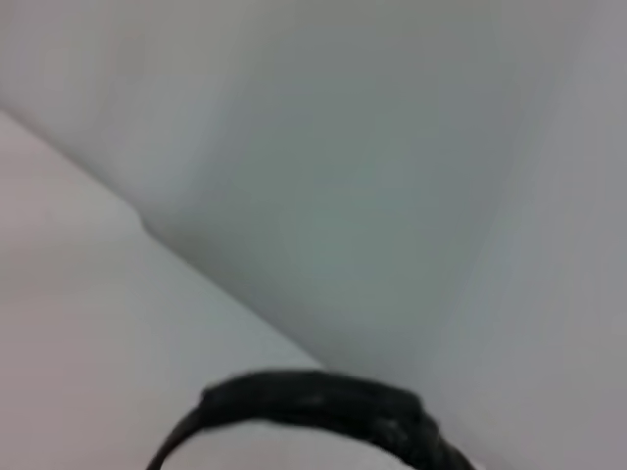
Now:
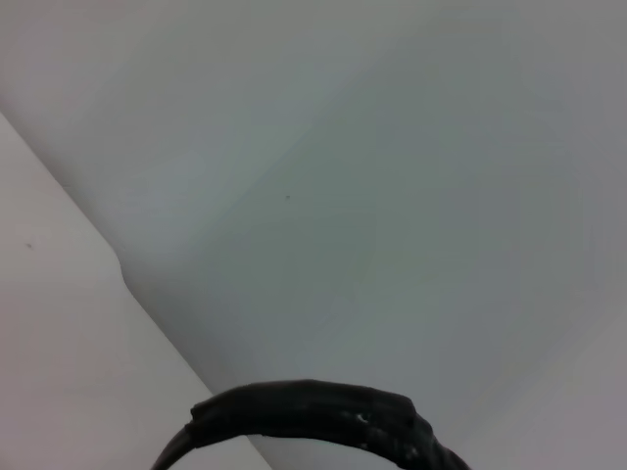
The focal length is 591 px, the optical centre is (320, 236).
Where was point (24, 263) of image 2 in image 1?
[43, 223]
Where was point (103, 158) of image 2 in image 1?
[104, 133]
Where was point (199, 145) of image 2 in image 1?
[171, 90]
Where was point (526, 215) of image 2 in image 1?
[458, 33]
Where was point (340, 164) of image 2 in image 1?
[286, 57]
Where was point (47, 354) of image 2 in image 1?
[66, 280]
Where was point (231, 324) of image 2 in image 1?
[242, 236]
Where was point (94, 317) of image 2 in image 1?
[113, 253]
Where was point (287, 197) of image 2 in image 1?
[253, 105]
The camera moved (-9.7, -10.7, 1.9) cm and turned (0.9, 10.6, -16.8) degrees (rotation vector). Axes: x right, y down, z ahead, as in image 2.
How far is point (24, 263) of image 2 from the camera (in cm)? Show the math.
Same point in image 1: (43, 223)
Lens distortion: small
With the camera's turn undone = (43, 223) rotated by (-0.9, -10.6, 16.8) degrees = (-86, 126)
Shift in y = 126 − 263 = -137 px
Pixels from centre = 126 − 236 = -110 px
Depth = (focal length × move down − pixels from centre × move ahead) ÷ shift = (591 × (-10.7) − (-110) × 1.9) ÷ (-137) = (-6323.7 − (-209)) ÷ (-137) = -6114.7 ÷ (-137) = 44.6 cm
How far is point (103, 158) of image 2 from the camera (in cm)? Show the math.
Same point in image 1: (104, 133)
Lens distortion: small
With the camera's turn undone = (104, 133) rotated by (-0.9, -10.6, 16.8) degrees = (15, 55)
Shift in y = 55 − 158 = -103 px
Pixels from centre = 55 − 236 = -181 px
Depth = (focal length × move down − pixels from centre × move ahead) ÷ shift = (591 × (-10.7) − (-181) × 1.9) ÷ (-103) = (-6323.7 − (-343.9)) ÷ (-103) = -5979.8 ÷ (-103) = 58.1 cm
